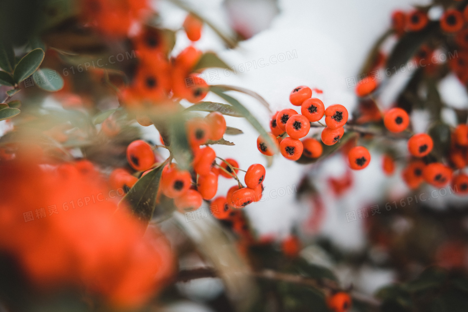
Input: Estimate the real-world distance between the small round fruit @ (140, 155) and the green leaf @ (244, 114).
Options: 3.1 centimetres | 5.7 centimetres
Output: 3.1 centimetres
